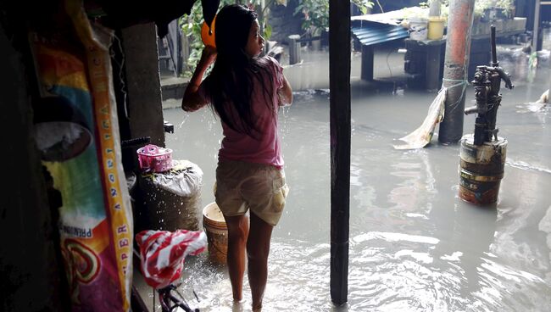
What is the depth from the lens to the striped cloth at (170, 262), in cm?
201.4
